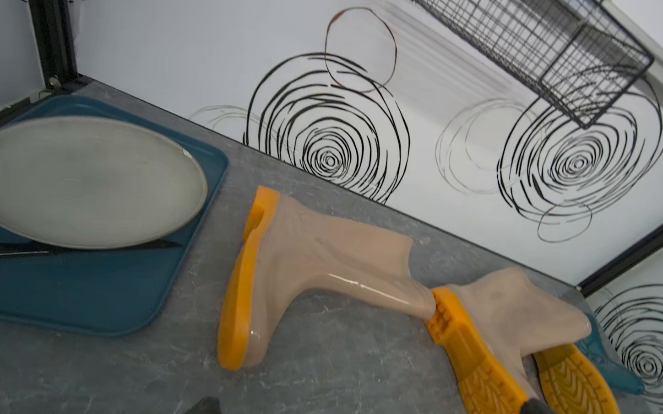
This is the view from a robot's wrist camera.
1. Would you say point 176,325 lies more than 20 cm from where the camera is?
A. No B. Yes
B
2. How far is point 362,158 to point 467,51?
A. 11.6 cm B. 25.1 cm C. 54.5 cm D. 118.1 cm
B
3. How far is it from point 298,5 over to point 176,325?
A. 77.6 cm B. 25.8 cm C. 44.8 cm D. 14.9 cm
C
